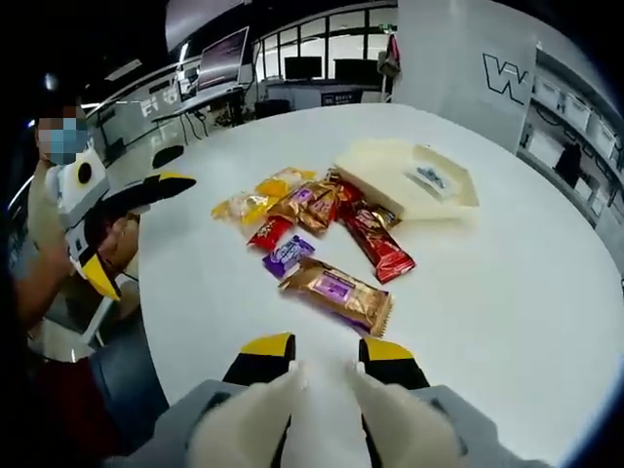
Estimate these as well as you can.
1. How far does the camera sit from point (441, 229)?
Roughly 22.0 cm.
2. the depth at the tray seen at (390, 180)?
Around 27.8 cm.
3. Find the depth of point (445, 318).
Approximately 14.7 cm.
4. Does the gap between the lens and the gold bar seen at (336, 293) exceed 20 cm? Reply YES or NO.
NO
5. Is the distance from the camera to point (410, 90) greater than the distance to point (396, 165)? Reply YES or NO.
YES
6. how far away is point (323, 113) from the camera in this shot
59.4 cm.
